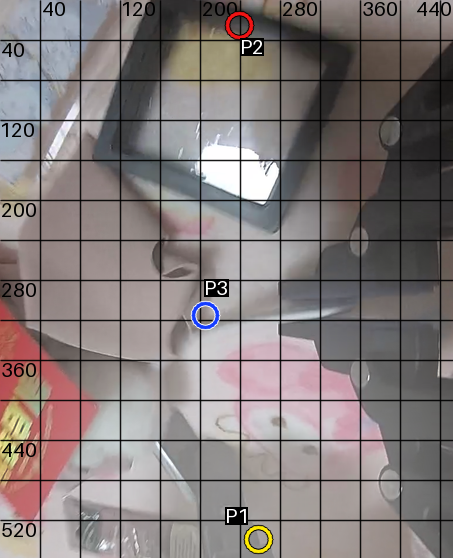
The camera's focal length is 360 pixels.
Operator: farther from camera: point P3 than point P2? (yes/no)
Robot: yes
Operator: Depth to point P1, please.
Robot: approximately 11.4 cm
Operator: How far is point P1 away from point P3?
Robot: approximately 9.2 cm
